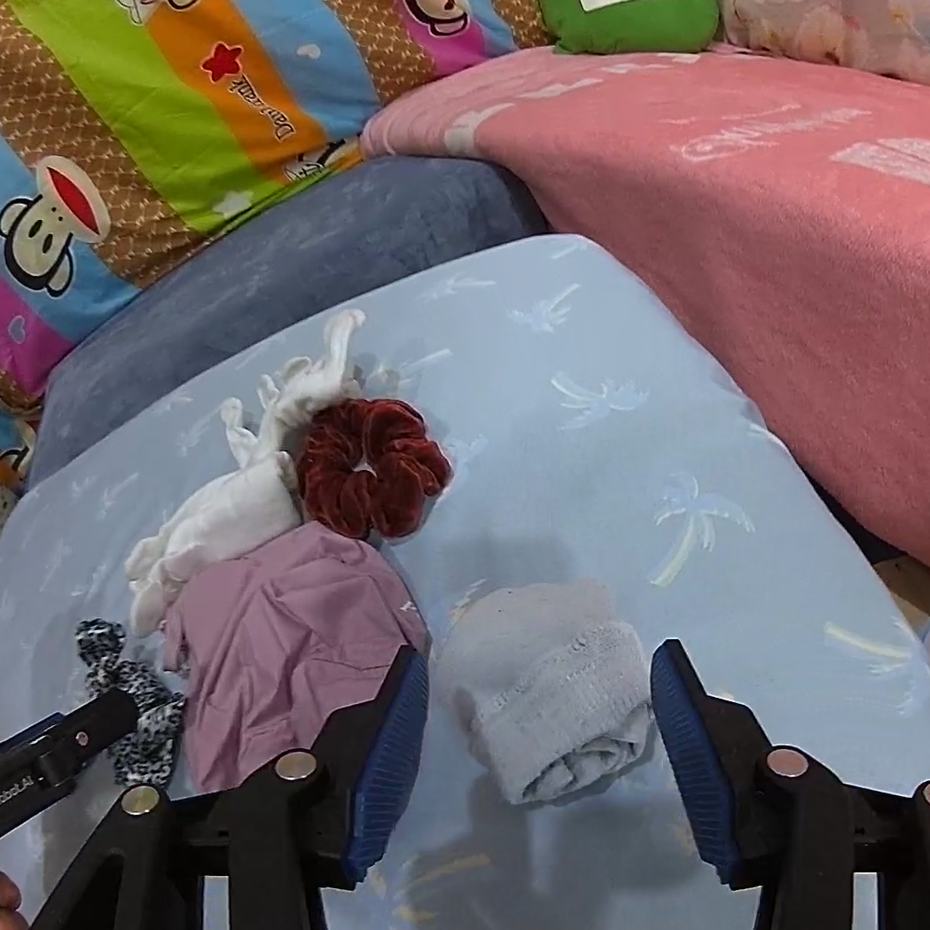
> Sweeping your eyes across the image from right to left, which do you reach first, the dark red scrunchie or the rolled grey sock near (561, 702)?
the rolled grey sock
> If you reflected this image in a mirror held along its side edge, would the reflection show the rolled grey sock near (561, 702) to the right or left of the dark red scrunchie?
left
